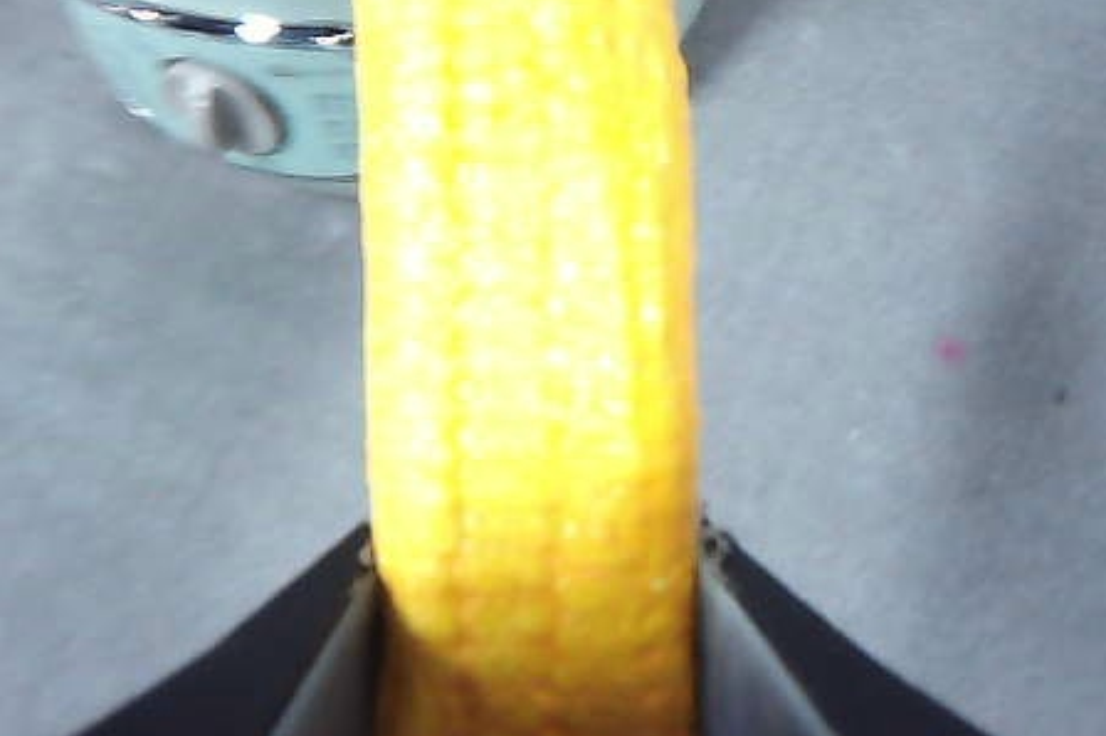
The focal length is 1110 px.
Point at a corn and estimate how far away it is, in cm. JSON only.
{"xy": [527, 240], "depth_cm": 10.5}
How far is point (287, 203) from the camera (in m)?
0.436
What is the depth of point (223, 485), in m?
0.393
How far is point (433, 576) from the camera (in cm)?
10.8
